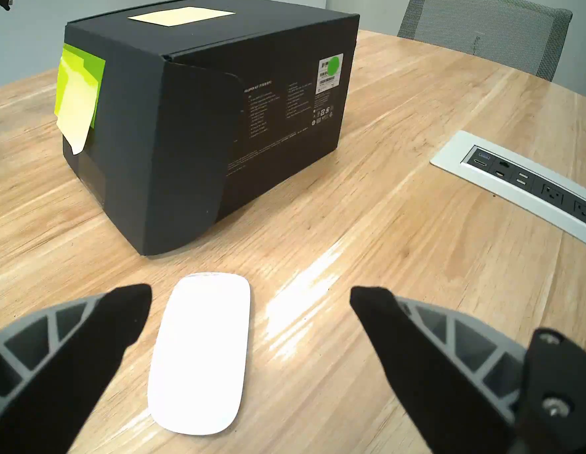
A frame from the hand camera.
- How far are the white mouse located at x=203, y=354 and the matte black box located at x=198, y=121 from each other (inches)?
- ~5.9 inches
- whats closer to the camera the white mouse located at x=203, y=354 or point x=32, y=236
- The closer one is the white mouse located at x=203, y=354.
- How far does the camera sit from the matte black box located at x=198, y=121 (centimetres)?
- Maybe 20.4 centimetres.
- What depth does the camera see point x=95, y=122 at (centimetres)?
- I'd say 25.2 centimetres.
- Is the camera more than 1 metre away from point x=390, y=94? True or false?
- false
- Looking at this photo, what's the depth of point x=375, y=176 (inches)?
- It's 14.3 inches away.
